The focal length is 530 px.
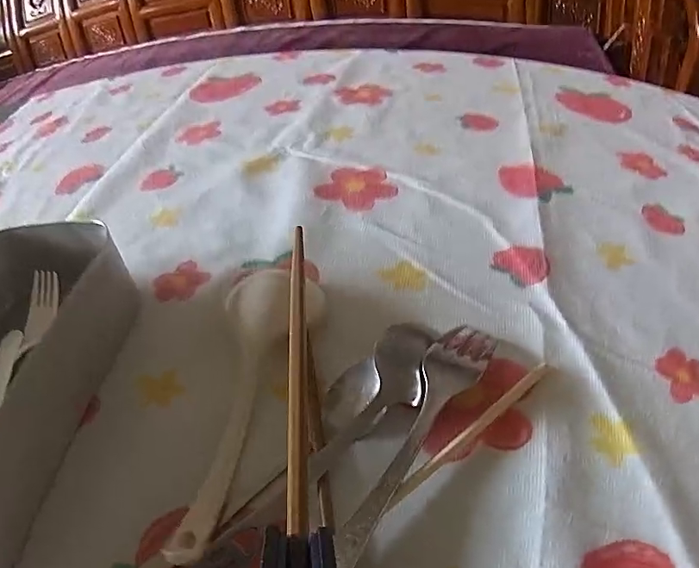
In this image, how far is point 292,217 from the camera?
13.67 inches

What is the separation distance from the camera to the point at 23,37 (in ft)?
4.297

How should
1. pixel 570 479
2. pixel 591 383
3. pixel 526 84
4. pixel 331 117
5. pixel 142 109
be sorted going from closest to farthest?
pixel 570 479 < pixel 591 383 < pixel 331 117 < pixel 526 84 < pixel 142 109

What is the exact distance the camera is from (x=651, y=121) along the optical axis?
1.490 feet

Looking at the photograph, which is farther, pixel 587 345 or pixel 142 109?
pixel 142 109

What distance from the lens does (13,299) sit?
0.313 metres

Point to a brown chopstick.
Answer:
(295, 383)

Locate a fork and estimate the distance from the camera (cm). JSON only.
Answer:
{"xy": [458, 350], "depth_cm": 23.6}

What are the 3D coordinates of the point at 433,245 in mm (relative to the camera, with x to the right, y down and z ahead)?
(50, -24, 316)

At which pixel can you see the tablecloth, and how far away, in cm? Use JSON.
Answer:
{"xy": [602, 246], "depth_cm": 31.0}

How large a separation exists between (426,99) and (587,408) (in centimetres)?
34.2

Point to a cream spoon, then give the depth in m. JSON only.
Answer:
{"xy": [245, 341], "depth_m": 0.264}

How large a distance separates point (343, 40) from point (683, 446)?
973 millimetres

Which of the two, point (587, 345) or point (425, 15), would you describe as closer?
point (587, 345)

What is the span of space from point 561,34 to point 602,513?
1.065 meters

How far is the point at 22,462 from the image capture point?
0.638 ft

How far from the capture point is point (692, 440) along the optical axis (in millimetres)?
208

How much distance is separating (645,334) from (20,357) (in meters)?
0.360

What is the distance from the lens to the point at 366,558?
0.600 feet

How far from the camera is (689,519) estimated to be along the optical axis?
181 mm

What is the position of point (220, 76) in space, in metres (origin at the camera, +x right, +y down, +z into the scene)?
(-0.143, -0.252, 0.584)
